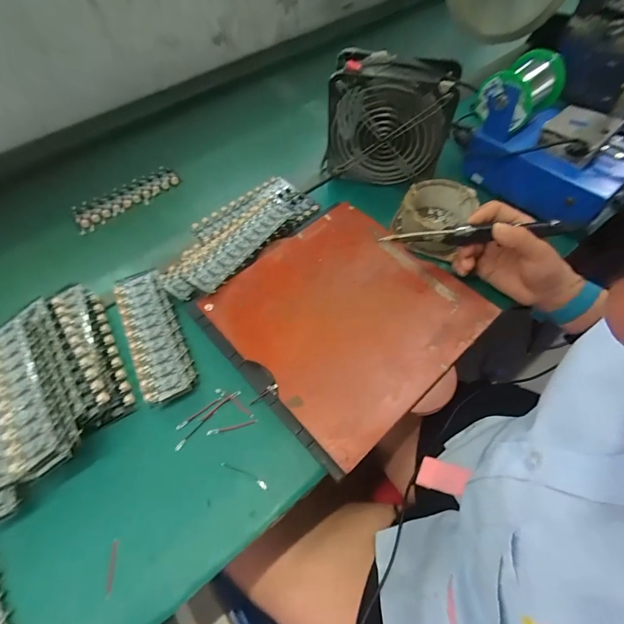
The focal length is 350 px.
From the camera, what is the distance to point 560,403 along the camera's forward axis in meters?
0.268

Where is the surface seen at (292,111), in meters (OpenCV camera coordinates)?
(-0.038, -0.384, 0.675)

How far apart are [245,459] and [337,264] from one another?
0.741 ft

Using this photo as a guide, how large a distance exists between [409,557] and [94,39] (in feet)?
2.911

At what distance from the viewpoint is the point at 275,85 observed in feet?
2.287

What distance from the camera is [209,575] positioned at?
0.291 m

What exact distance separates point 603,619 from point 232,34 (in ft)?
3.373

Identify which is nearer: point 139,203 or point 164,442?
point 164,442

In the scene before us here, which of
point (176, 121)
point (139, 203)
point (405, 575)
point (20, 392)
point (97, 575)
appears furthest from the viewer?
point (176, 121)

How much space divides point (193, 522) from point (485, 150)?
1.792 ft

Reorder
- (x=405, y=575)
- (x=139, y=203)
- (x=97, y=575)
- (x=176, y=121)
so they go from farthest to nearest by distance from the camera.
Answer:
(x=176, y=121), (x=139, y=203), (x=405, y=575), (x=97, y=575)

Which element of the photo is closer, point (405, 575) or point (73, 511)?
point (73, 511)

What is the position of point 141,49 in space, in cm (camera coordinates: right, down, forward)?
(-29.3, -45.3, 60.9)

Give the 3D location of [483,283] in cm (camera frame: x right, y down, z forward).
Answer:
(20.4, -3.4, 42.1)

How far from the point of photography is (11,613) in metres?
0.280

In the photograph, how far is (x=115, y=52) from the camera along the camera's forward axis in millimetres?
623

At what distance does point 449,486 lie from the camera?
364mm

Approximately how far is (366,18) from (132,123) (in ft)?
1.971

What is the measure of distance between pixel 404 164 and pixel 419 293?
20.3cm

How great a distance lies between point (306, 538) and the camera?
1.441ft

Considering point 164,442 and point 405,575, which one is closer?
point 164,442

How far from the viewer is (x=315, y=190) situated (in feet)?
1.688

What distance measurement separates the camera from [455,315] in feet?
1.214
